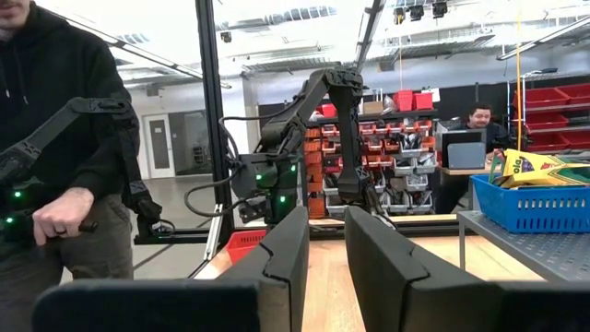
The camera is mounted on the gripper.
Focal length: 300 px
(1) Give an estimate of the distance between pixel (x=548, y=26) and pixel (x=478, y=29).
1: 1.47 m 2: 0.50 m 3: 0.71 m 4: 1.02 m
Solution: 3
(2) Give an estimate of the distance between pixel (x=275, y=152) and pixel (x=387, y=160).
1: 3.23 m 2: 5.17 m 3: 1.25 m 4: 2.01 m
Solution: 4
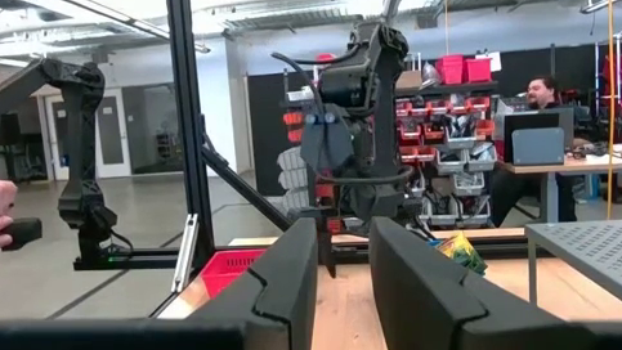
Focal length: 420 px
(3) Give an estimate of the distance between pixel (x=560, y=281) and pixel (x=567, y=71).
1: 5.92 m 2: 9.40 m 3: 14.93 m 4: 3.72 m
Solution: 4
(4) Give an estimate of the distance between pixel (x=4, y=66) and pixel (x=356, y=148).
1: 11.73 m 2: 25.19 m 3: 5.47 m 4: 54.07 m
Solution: 3
